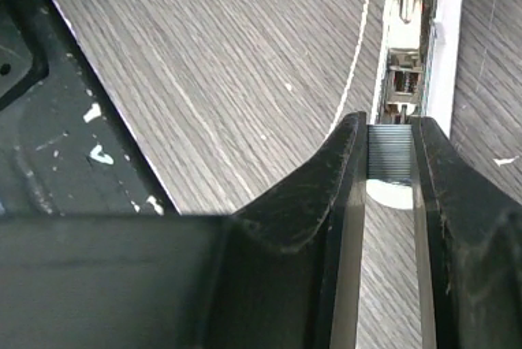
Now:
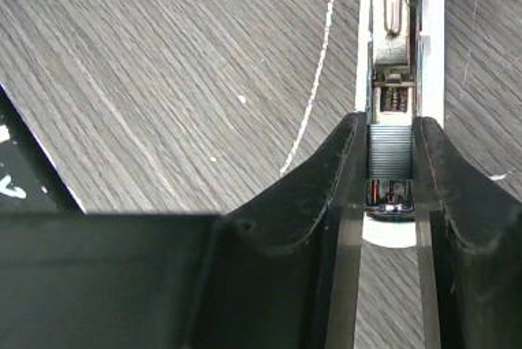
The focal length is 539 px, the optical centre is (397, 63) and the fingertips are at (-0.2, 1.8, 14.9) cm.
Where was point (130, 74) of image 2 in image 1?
[196, 63]
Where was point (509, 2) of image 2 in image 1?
out of view
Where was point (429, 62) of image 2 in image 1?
[446, 57]
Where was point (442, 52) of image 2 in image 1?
[456, 48]
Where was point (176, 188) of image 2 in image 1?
[232, 160]
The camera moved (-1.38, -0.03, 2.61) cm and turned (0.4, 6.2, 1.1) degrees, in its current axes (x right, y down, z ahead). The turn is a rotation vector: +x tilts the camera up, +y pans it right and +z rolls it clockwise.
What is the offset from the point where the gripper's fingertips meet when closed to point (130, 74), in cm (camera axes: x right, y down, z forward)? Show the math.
Match in image 1: (196, 63)
Lens distortion: small
With the camera's turn undone = (196, 63) rotated by (-0.4, -6.2, -1.1) degrees = (127, 71)
Parallax in x = 127 - 130 = -3 px, too small to triangulate
Depth ~ 20.2 cm
Right of the camera = (x - centre x) * depth / focal length = (130 - 397) * 20.2 / 539 = -10.0 cm
Down from the camera = (y - centre y) * depth / focal length = (74 - 63) * 20.2 / 539 = 0.4 cm
From the fingertips = (right, down, depth) - fingertips = (-10.0, 0.4, 20.2) - (-0.2, 1.8, 14.9) = (-9.8, -1.4, 5.3) cm
Between the fingers? no
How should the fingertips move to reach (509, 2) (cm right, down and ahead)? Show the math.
Match in image 1: out of view, so can't triangulate
Depth ~ 19.4 cm
Right of the camera = (x - centre x) * depth / focal length = (509 - 397) * 19.4 / 539 = 4.0 cm
Down from the camera = (y - centre y) * depth / focal length = (2 - 63) * 19.4 / 539 = -2.2 cm
From the fingertips = (right, down, depth) - fingertips = (4.0, -2.2, 19.4) - (-0.2, 1.8, 14.9) = (4.2, -4.0, 4.5) cm
Between the fingers? no
